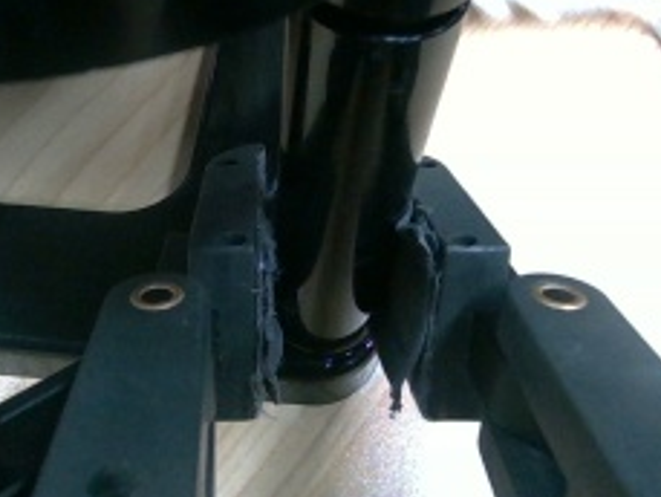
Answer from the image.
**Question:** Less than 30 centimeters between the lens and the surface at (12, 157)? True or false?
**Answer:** True.

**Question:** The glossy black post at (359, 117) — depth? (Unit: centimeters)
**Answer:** Depth: 7.0 centimeters.

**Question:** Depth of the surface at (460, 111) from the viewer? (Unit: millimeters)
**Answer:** I'd say 152 millimeters.

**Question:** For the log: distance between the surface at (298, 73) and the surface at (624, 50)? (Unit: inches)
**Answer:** Approximately 5.1 inches.

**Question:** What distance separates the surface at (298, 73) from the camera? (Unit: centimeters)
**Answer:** 7.0 centimeters or so.

